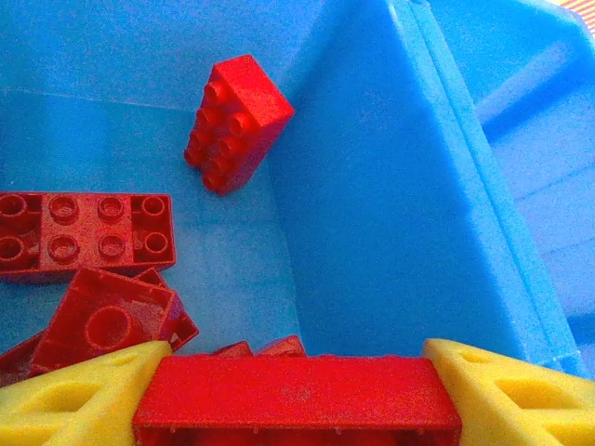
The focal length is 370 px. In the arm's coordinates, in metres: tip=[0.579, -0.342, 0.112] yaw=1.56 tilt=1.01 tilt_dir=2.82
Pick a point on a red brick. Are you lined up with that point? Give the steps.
Red brick: pixel (297, 409)
Where the gripper would land if lowered vertically: (295, 362)
Gap right in the image ≈ -0.008 m
Gap up in the image ≈ -0.011 m
Image right, in the arm's axes = (cos(yaw), sin(yaw)) = (cos(1.56), sin(1.56)) = (0.011, 1.000)
Image up, in the arm's axes = (-sin(yaw), cos(yaw)) = (-1.000, 0.011)
Move = gap right · image right + gap up · image up = -0.008 · (0.011, 1.000) + (-0.011) · (-1.000, 0.011) = (0.011, -0.008) m
Goal = tip + move = (0.579, -0.342) + (0.011, -0.008) = (0.590, -0.350) m
Length of the move = √(0.011² + (-0.008)²) = 0.014 m
Lined up (within 0.02 m)? 0.014 < 0.02, so yes
